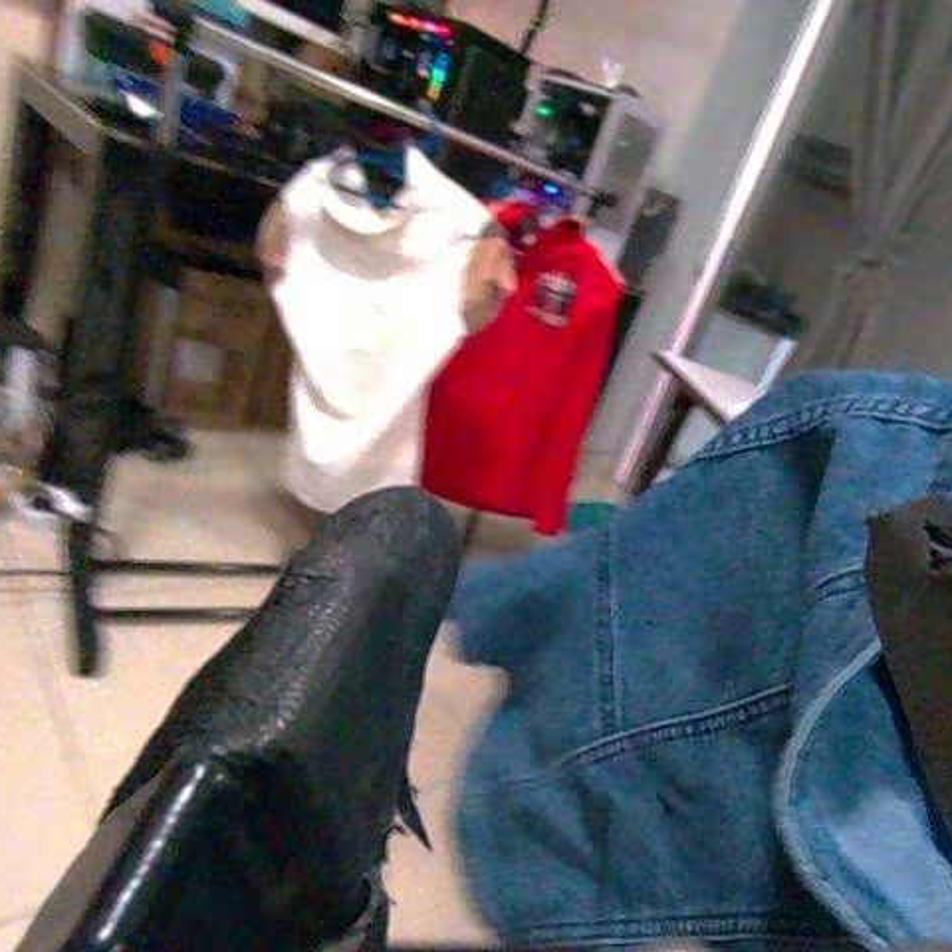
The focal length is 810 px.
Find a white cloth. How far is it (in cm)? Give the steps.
Location: (365, 302)
Edges: (283, 322), (460, 338)
Size in pixels = √((460 − 283)² + (338 − 322)²) = 178 px
Real size ≈ 24.8 cm
Depth = focal length × real size / size in pixels = 810 × 24.8 / 178 = 112.9 cm
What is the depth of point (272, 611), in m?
0.072
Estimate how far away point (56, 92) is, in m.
1.274
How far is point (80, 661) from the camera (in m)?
1.041
